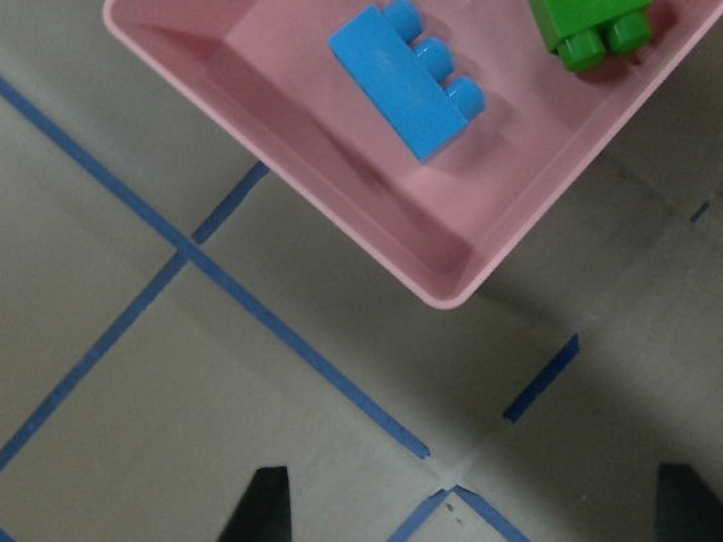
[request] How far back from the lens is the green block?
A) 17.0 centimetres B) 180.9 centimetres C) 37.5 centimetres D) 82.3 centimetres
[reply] C)
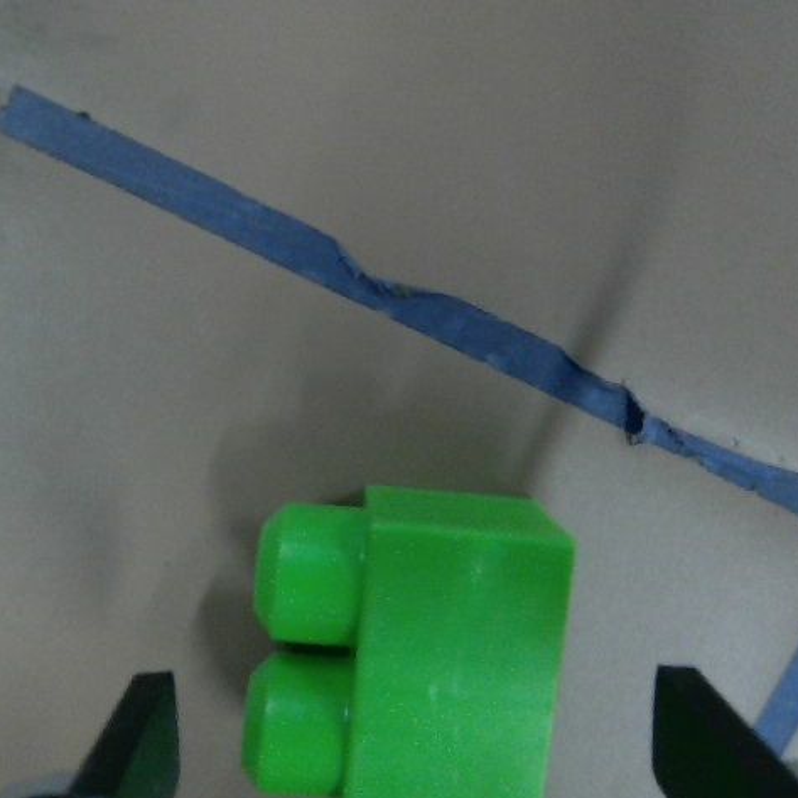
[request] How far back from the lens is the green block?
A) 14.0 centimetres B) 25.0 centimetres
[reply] A)
